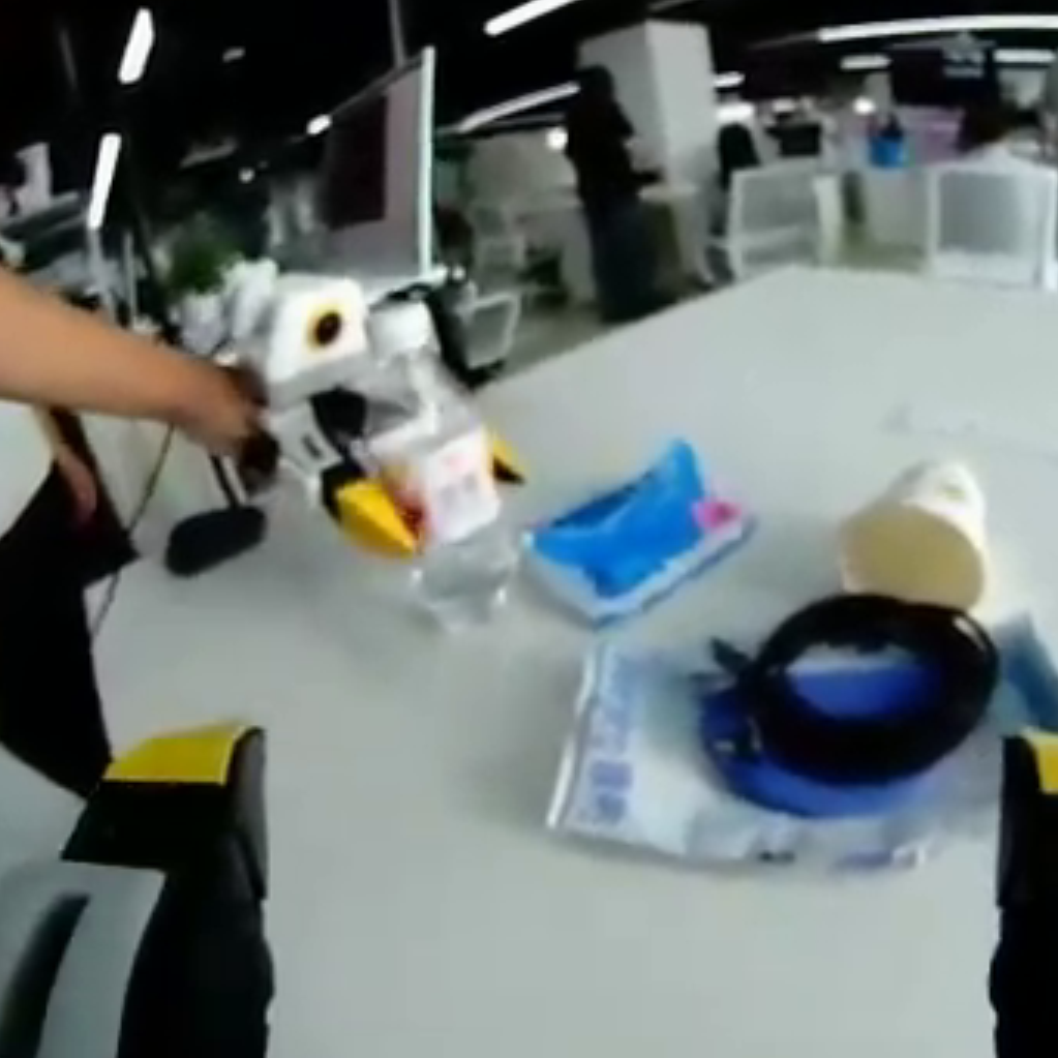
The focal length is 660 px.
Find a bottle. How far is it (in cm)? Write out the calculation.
Location: (439, 457)
Endpoints: (385, 479), (492, 449)
Size in the image = sqrt((492 - 385)^2 + (479 - 449)^2) = 111 px
Actual size ≈ 5.5 cm
Distance = focal length * actual size / size in the image = 660 * 5.5 / 111 = 32.7 cm
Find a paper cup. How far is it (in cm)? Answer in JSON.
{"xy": [913, 547], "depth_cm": 28.0}
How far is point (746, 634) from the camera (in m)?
0.314
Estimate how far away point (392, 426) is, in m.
0.299
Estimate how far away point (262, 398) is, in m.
0.342
